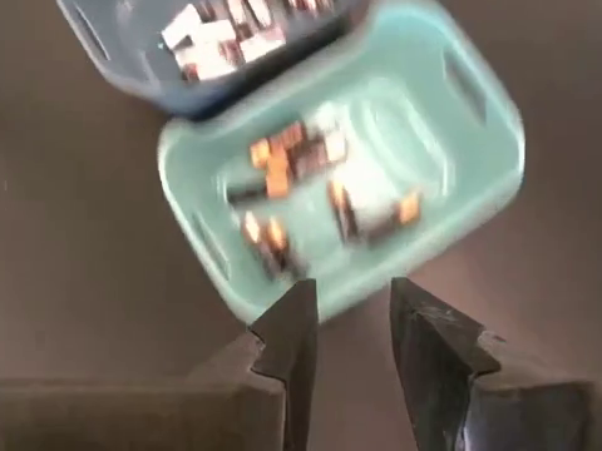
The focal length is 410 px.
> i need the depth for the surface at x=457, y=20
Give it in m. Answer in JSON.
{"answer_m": 0.334}
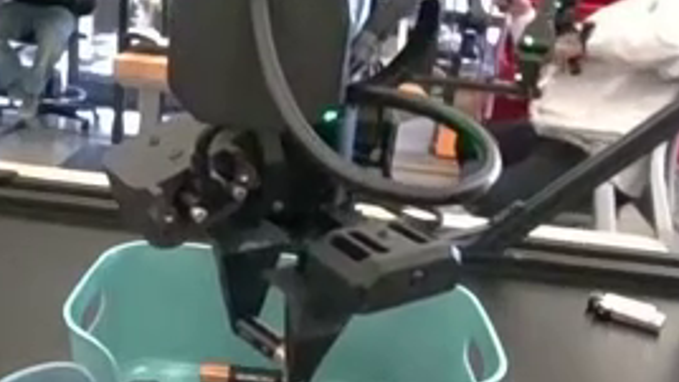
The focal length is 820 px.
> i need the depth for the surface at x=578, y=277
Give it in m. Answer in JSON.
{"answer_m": 0.862}
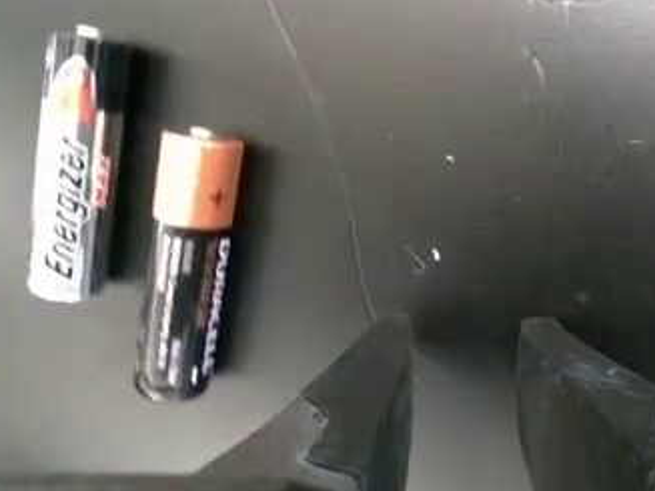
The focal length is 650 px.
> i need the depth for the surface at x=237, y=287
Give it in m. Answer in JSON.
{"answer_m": 0.124}
